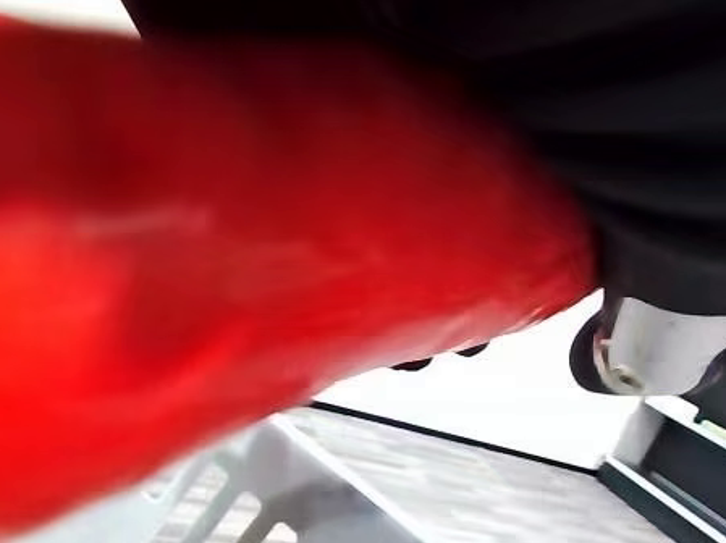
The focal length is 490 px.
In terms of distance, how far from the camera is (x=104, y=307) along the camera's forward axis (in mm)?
51

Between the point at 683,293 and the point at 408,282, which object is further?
the point at 683,293

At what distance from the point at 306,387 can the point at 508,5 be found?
54mm

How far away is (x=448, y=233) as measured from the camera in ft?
0.236

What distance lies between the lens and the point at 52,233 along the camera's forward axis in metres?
0.048

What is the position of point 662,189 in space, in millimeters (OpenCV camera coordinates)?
(39, -11, 65)

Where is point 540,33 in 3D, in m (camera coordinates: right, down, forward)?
(0.023, -0.030, 0.066)

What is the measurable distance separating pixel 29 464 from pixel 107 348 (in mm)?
15

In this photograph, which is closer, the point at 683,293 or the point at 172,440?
the point at 172,440

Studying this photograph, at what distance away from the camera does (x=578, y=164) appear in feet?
0.228

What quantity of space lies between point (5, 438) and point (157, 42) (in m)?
0.049

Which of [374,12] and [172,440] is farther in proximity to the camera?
[374,12]

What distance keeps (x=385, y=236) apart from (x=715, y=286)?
0.070 metres

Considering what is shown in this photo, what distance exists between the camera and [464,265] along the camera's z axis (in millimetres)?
71

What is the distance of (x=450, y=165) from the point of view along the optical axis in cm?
7.5

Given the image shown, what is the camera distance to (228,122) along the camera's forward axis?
0.207ft

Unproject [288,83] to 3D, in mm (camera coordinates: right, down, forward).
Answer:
(-10, -26, 71)

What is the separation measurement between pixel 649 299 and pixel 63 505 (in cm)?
11.0

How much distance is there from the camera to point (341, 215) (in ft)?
0.216

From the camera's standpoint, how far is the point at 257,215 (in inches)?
2.38

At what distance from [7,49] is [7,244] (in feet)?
0.077
